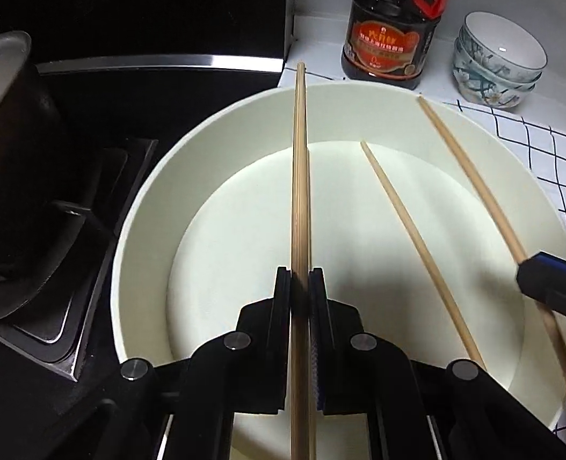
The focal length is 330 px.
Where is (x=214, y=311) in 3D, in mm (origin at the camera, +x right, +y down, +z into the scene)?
(-44, 52, 203)

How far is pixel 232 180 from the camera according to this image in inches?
9.71

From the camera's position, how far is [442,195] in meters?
0.247

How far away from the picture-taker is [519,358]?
18.2cm

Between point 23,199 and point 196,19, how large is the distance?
27.7 cm

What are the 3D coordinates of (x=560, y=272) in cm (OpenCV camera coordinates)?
(12.1, 2.3, 10.6)

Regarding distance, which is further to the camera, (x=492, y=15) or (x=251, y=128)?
(x=492, y=15)

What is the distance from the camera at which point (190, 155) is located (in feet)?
0.664

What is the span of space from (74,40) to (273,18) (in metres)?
0.294

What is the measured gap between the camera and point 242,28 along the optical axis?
1.052ft

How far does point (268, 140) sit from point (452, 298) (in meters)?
0.180

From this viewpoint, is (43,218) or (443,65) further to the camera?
(443,65)

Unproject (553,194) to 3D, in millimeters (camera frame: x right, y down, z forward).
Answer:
(308, -31, 281)

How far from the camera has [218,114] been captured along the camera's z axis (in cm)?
20.5

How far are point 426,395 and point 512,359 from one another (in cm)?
18.3

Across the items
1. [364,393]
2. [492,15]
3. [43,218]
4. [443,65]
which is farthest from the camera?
[443,65]

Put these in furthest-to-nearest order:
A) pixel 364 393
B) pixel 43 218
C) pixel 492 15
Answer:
pixel 492 15
pixel 43 218
pixel 364 393

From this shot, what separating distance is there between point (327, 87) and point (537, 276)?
18.9 cm

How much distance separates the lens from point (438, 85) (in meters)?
0.358

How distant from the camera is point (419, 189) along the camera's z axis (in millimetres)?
249

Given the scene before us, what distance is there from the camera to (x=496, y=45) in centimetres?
29.4

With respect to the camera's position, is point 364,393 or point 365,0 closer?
point 364,393

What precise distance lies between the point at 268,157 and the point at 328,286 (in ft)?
0.370
